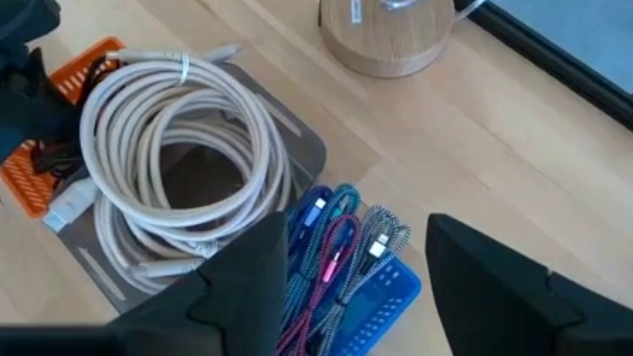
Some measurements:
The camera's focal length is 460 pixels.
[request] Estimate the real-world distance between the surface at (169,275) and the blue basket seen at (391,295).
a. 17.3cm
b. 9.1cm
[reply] a.
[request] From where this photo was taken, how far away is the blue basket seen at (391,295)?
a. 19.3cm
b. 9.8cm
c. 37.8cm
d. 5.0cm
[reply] c.
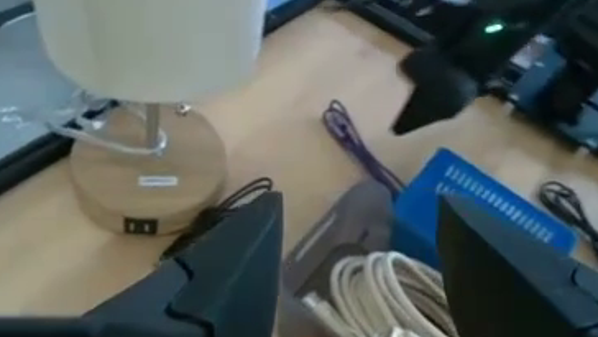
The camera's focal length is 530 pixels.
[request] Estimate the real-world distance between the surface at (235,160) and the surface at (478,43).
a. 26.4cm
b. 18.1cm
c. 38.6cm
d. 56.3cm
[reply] a.
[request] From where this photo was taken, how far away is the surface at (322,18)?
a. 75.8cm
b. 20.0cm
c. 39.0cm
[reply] a.
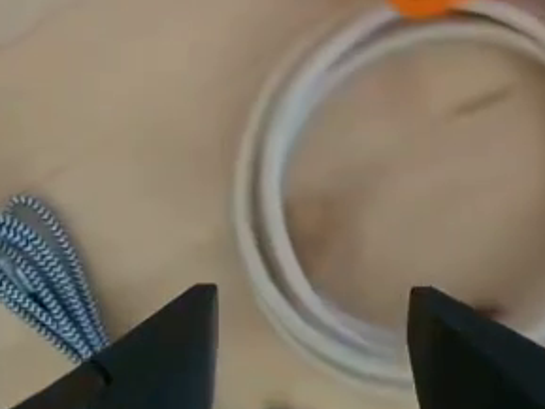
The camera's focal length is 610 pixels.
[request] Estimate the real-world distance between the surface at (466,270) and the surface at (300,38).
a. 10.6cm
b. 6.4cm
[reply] a.
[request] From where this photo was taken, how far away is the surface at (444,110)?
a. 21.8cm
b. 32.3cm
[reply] a.
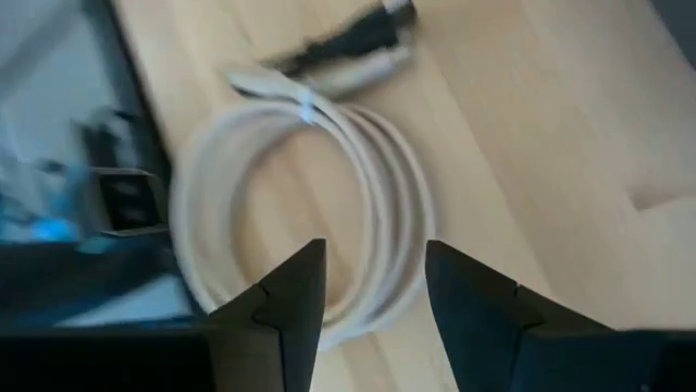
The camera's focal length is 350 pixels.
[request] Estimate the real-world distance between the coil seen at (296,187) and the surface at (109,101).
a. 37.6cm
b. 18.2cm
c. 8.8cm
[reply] b.
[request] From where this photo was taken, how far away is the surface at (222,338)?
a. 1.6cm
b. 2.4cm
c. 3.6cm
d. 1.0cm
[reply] c.
